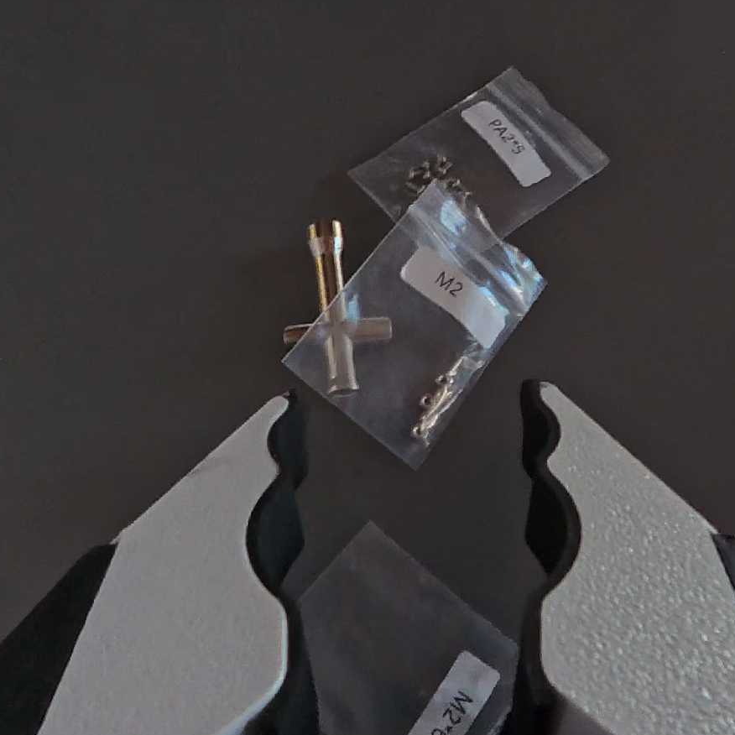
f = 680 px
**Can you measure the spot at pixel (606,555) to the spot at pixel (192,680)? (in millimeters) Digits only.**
53

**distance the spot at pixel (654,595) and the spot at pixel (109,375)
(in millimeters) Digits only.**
141

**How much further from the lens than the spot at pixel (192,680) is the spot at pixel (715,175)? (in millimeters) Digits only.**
118

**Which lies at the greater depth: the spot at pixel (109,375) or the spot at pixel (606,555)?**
spot at pixel (109,375)

